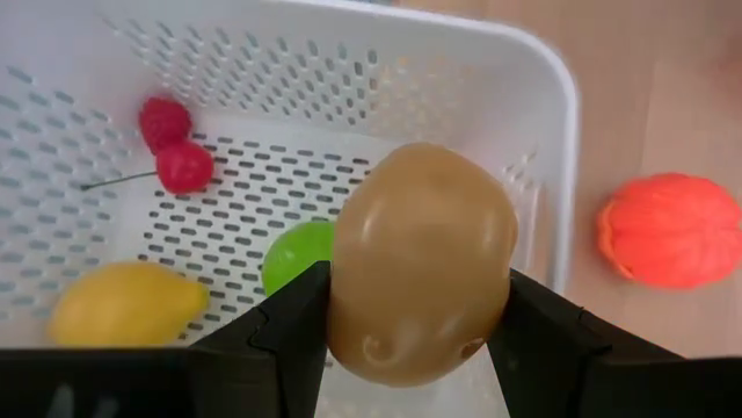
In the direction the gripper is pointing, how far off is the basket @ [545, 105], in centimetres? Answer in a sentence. I'd say 2.9 cm.
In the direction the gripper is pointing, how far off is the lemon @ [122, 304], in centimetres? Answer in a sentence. I'd say 2.6 cm.
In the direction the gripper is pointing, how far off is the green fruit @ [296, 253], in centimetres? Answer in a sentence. I'd say 3.1 cm.
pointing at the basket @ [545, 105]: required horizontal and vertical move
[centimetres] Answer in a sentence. Slide 4.5 cm right and 4.7 cm up.
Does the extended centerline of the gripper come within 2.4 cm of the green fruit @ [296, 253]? No.
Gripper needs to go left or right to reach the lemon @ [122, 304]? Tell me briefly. Looks like left.
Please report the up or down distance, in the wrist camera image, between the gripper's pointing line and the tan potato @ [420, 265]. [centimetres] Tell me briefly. A correction of 2.2 cm up.
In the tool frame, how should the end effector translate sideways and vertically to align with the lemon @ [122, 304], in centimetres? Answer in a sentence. The gripper should go 10.8 cm left and 2.7 cm down.
